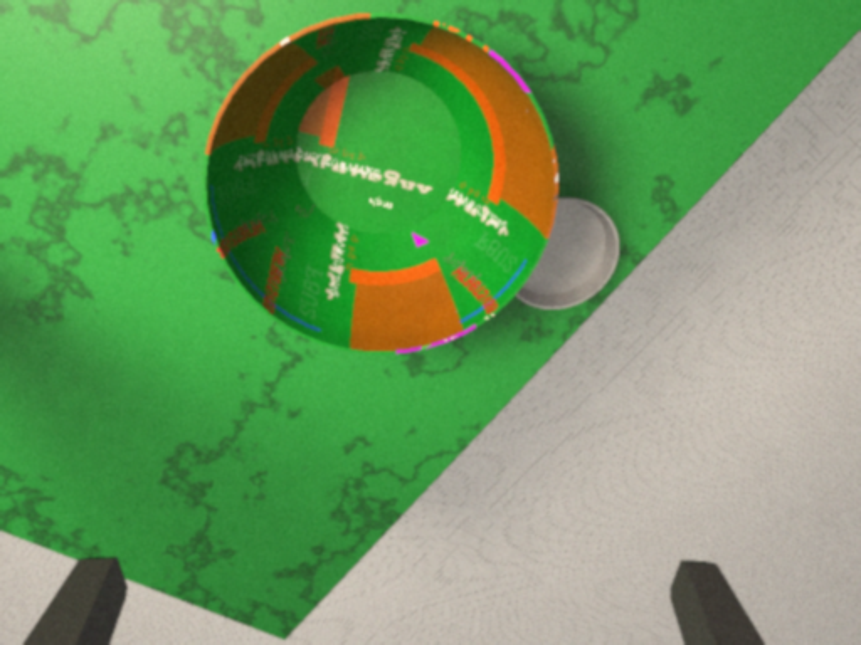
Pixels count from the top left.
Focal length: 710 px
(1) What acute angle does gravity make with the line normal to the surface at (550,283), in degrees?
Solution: 0 deg
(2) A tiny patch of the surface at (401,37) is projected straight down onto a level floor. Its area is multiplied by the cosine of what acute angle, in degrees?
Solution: 63 deg
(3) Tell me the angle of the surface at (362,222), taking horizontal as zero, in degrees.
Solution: 2 deg
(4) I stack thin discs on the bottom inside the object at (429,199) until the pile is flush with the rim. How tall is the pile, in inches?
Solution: 3.1 inches
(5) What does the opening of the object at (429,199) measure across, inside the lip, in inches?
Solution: 6.6 inches
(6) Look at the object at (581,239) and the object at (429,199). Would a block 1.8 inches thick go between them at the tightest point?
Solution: no
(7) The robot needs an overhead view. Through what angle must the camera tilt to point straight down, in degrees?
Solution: 30 deg
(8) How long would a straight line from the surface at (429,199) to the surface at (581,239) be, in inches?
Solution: 4.0 inches
